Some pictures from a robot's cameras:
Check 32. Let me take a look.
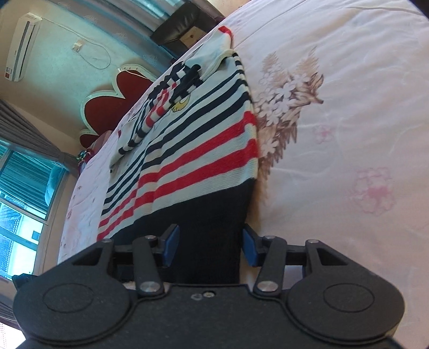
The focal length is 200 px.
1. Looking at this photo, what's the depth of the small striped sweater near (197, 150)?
0.248 meters
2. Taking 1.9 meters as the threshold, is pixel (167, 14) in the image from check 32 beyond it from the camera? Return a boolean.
false
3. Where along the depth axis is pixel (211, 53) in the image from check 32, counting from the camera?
0.351 meters
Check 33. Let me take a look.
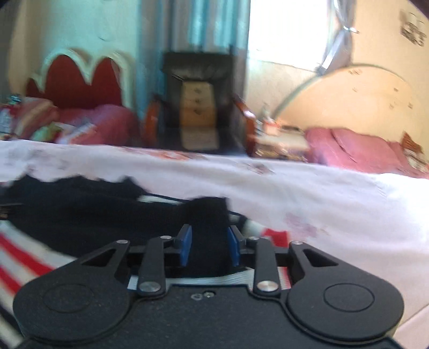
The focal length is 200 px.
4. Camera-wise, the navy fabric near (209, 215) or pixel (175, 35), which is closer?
the navy fabric near (209, 215)
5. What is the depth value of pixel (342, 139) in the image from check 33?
1.184 meters
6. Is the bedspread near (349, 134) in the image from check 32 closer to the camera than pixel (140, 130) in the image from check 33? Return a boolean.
true
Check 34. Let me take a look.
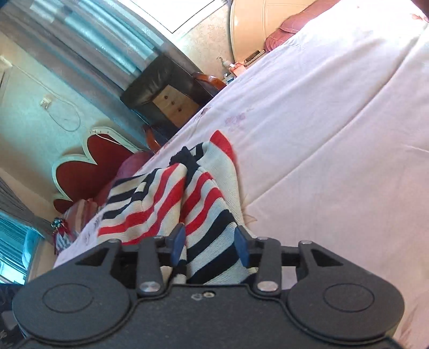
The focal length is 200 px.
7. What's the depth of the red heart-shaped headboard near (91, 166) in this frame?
1.666 meters
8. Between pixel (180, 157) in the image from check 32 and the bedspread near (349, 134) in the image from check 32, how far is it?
0.209 meters
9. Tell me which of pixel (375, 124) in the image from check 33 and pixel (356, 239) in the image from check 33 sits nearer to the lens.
pixel (356, 239) in the image from check 33
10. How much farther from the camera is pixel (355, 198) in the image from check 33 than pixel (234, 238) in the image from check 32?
0.097 meters
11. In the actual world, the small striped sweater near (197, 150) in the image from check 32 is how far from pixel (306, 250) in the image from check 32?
0.191 meters
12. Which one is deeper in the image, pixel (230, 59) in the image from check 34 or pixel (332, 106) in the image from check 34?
pixel (230, 59) in the image from check 34
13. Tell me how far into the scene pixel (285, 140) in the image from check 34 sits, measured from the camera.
0.211 meters
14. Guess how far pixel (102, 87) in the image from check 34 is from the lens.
1.210 meters
